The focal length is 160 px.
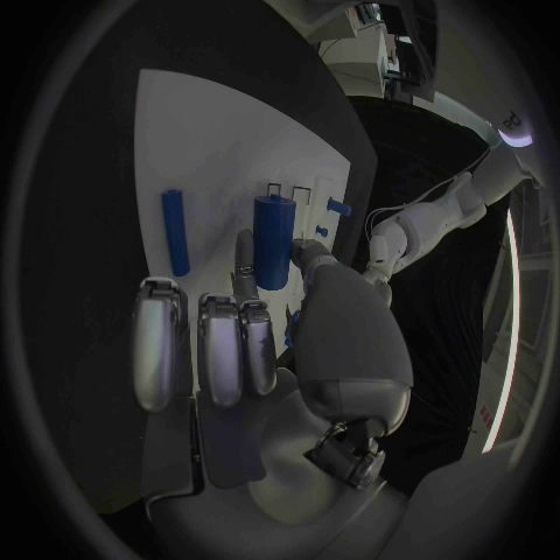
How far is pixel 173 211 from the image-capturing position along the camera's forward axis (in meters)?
0.087

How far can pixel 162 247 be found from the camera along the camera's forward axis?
101 mm

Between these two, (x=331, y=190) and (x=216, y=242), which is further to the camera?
(x=331, y=190)

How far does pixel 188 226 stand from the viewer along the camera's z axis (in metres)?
0.113

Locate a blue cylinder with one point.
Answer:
(271, 242)

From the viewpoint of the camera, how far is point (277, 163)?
0.517ft

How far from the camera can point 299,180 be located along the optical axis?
0.640ft

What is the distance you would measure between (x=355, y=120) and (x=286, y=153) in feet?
0.888

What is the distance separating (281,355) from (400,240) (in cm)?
38.3

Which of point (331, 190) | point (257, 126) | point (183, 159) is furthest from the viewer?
point (331, 190)

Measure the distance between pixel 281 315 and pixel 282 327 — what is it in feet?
0.127

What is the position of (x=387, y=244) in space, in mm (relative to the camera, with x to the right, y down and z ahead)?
(266, -67, 314)

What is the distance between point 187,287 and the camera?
0.130m

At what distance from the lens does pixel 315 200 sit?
0.771 feet

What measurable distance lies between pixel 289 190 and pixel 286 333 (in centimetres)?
24.5

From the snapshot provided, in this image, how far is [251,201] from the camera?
0.152 metres

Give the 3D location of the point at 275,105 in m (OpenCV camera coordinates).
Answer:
(0.000, -0.147, 0.126)

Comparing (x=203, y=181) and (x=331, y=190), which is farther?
(x=331, y=190)
